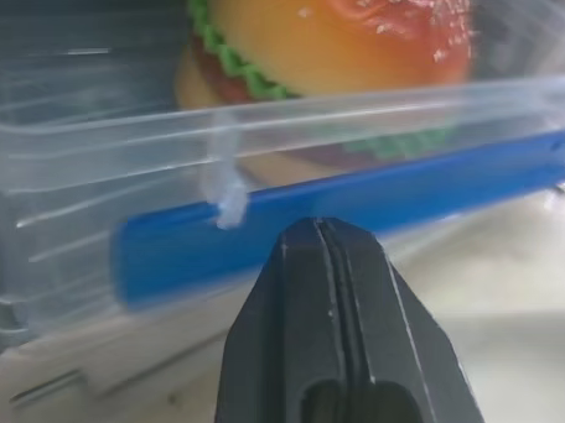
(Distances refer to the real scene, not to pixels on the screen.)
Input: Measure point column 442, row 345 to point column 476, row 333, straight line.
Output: 12.7cm
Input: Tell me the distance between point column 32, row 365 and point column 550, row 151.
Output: 16.7cm
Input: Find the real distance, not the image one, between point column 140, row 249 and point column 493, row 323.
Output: 14.4cm
